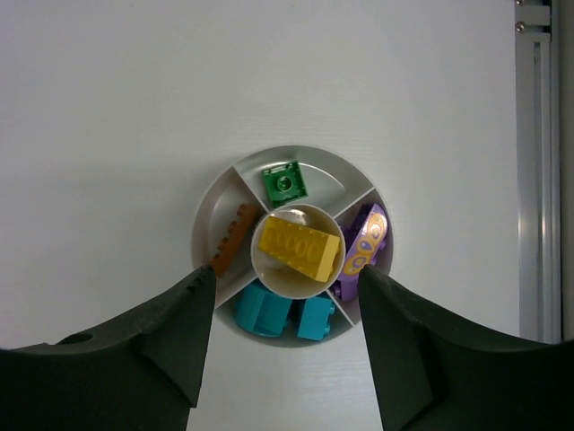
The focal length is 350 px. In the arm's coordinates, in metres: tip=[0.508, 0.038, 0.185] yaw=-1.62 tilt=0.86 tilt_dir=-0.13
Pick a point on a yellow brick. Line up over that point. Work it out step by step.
Yellow brick: at (306, 249)
Going straight down, the gripper lands at: (275, 254)
Gap right in the picture: about 0.021 m
Gap up in the picture: about 0.004 m
Picture right, in the arm's axes = (cos(yaw), sin(yaw)) = (cos(-1.62), sin(-1.62)) = (-0.049, -0.999)
Picture up, in the arm's axes = (-sin(yaw), cos(yaw)) = (0.999, -0.049)
Move = gap right * picture right + gap up * picture up = 0.021 * (-0.049, -0.999) + 0.004 * (0.999, -0.049) = (0.003, -0.021) m
New position = tip + move = (0.508, 0.038) + (0.003, -0.021) = (0.511, 0.017) m
Length of the move = sqrt(0.003^2 + (-0.021)^2) = 0.021 m
Lined up before the move (within 0.02 m)? 0.021 >= 0.02, so no
